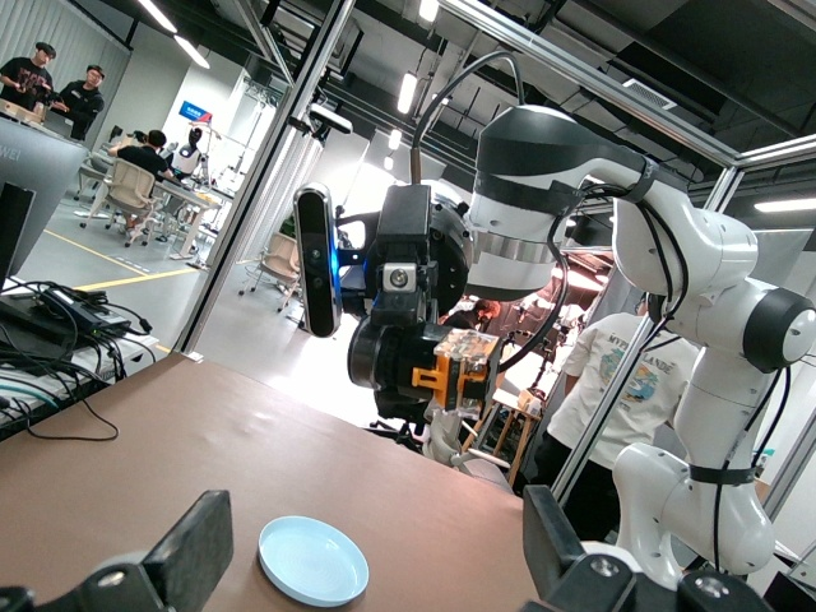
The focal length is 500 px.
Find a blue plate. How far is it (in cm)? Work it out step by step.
Location: (310, 560)
Opposite edges: (260, 536), (364, 588)
Size in pixels = sqrt((364 - 260)^2 + (588 - 536)^2) = 116 px
True size: about 18.1 cm
Distance = focal length * true size / size in pixels = 500 * 18.1 / 116 = 78.0 cm
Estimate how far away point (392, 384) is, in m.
0.344
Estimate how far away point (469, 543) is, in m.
1.106
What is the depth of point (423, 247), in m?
0.350
